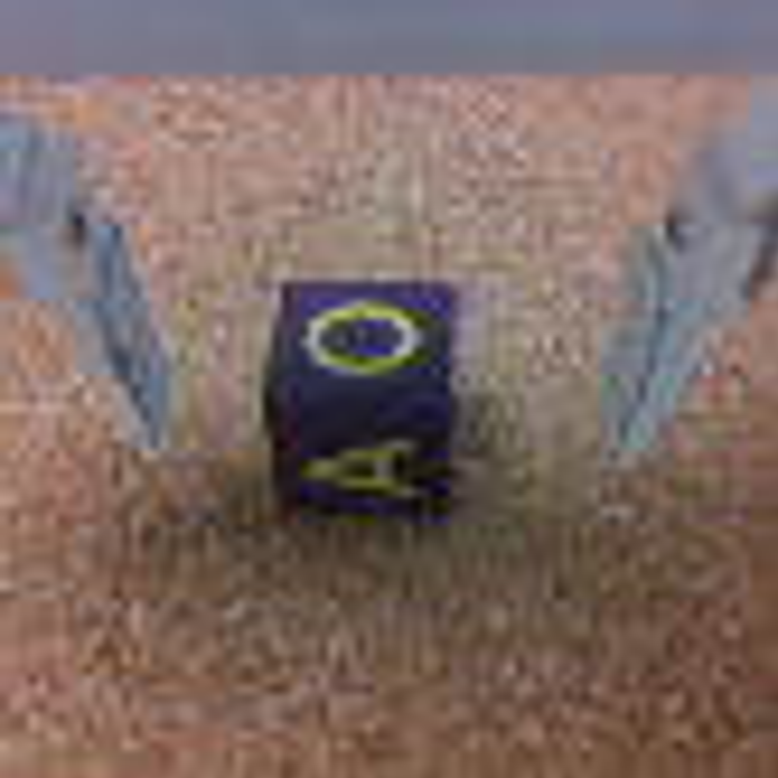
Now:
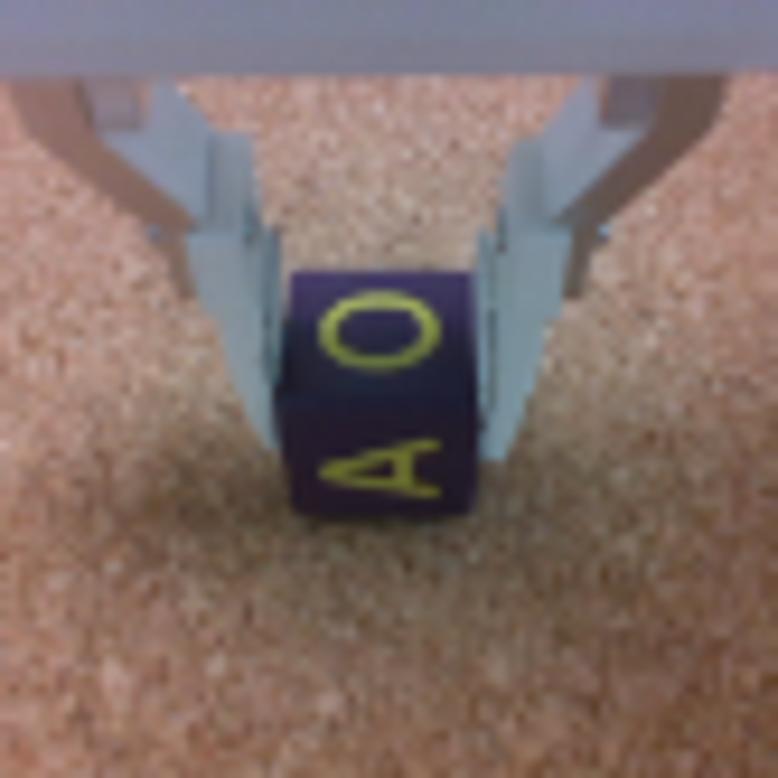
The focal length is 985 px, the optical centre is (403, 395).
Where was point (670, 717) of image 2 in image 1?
[657, 662]
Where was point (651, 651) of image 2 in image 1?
[641, 605]
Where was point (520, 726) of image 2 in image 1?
[518, 668]
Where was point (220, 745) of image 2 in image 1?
[238, 678]
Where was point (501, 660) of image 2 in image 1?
[501, 610]
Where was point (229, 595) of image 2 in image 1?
[248, 546]
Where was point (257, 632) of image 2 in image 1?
[274, 580]
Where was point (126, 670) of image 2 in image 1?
[152, 610]
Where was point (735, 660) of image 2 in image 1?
[719, 614]
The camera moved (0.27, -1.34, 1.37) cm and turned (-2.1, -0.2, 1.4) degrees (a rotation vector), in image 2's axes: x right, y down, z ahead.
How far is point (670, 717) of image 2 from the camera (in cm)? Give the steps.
Match in image 1: (657, 662)
Lens distortion: small
Corrected for the turn = (657, 662) rotated by (2.1, 0.2, -1.4) degrees = (664, 618)
Shift in y = 618 - 717 = -99 px
Pixels from centre = 618 - 395 = 223 px
Depth = (focal length * move down - pixels from centre * move ahead) / shift = (985 * (-1.34) - 223 * 1.37) / (-99) = (-1319.9 - 305.51) / (-99) = -1625.41 / (-99) = 16.4 cm
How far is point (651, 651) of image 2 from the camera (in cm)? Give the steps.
Match in image 1: (641, 605)
Lens distortion: small
Corrected for the turn = (641, 605) rotated by (2.1, 0.2, -1.4) degrees = (648, 562)
Shift in y = 562 - 651 = -89 px
Pixels from centre = 562 - 395 = 167 px
Depth = (focal length * move down - pixels from centre * move ahead) / shift = (985 * (-1.34) - 167 * 1.37) / (-89) = (-1319.9 - 228.79) / (-89) = -1548.69 / (-89) = 17.4 cm
